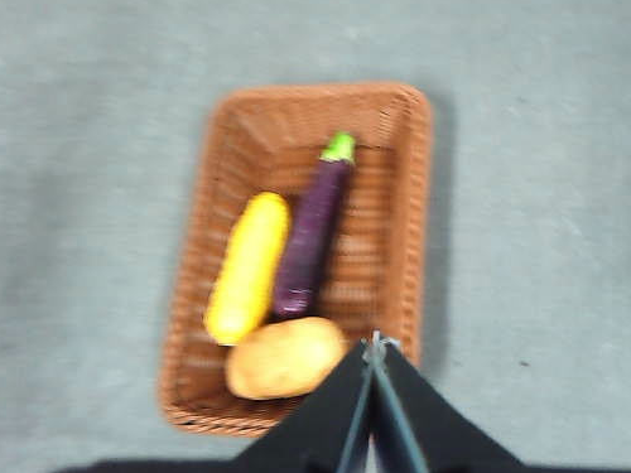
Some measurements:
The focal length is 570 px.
Could you work out how the potato seen at (282,360) must move to reach the purple eggplant seen at (300,271), in terms of the camera's left/right, up/down and forward/back?
A) right 8 mm, down 62 mm, forward 42 mm
B) right 8 mm, up 62 mm, forward 42 mm
B
width of the purple eggplant more than 68 mm?
A) Yes
B) No
B
In image coordinates, must the potato move up or down to reach the shallow reddish-brown woven wicker basket seen at (266,133)?
A) up
B) down
A
